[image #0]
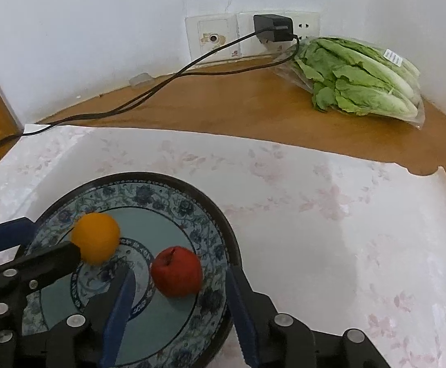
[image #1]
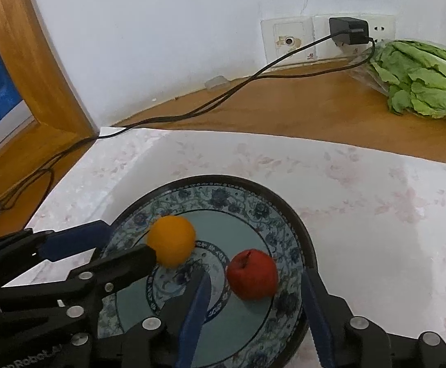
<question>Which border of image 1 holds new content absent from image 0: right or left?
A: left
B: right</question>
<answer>A</answer>
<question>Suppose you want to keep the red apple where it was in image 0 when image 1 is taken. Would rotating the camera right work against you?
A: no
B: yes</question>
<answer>A</answer>
